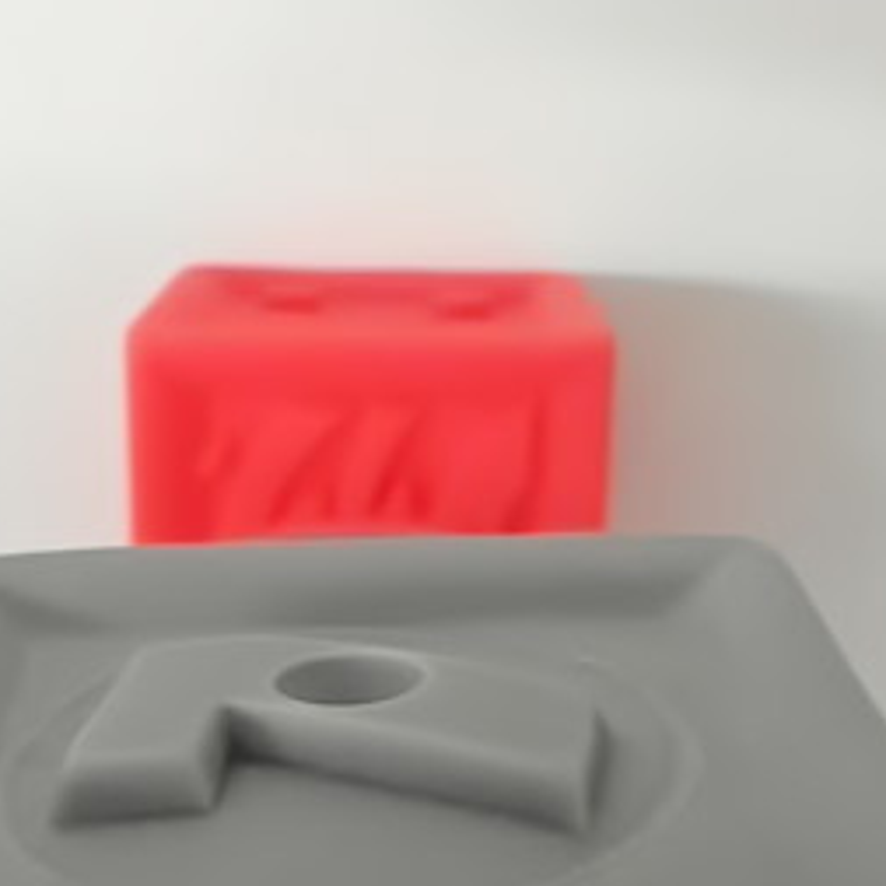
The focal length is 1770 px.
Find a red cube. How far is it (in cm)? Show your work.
Location: (306, 400)
Edges: (131, 404), (607, 404)
Apparent size = 607 - 131 = 476 px
Actual size ≈ 5.3 cm
Depth = focal length × actual size / apparent size = 1770 × 5.3 / 476 = 19.7 cm
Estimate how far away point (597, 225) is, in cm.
23.8
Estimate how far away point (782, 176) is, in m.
0.236
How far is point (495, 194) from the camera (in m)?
0.237
